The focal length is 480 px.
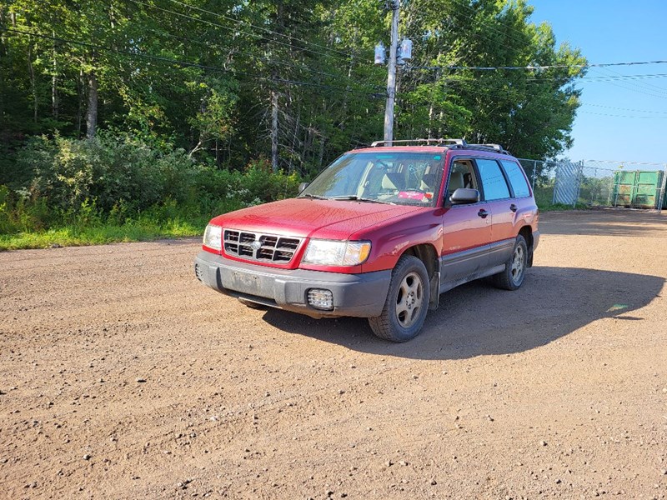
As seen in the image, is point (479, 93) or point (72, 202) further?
point (479, 93)

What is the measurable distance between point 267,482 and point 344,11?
1236 inches

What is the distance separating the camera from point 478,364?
4.23 metres

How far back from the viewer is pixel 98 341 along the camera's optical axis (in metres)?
4.32

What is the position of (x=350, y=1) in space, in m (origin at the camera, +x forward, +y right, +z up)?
(29.27, 1.04, 15.11)

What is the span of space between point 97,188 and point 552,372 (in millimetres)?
11007

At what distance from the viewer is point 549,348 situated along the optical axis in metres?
4.69

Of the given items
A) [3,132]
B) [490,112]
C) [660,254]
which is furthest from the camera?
[490,112]

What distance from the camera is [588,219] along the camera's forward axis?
21.8m

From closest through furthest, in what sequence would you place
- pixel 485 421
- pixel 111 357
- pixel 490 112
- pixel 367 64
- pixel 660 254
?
1. pixel 485 421
2. pixel 111 357
3. pixel 660 254
4. pixel 367 64
5. pixel 490 112

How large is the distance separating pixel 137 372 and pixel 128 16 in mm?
19765

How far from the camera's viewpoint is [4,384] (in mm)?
3418

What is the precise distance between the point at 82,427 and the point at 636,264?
10.1 m

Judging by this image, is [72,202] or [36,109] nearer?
[72,202]

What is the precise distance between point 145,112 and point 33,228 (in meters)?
10.6

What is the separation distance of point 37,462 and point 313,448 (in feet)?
4.91

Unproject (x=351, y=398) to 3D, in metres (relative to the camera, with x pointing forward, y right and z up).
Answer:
(3.49, 0.13, -1.08)

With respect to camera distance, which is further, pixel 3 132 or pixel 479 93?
pixel 479 93

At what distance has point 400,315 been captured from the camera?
4.73 metres

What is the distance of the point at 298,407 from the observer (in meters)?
3.33

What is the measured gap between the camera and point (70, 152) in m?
11.3

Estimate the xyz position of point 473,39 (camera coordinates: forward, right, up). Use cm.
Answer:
(3434, 1001, 1500)

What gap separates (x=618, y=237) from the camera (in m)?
14.7
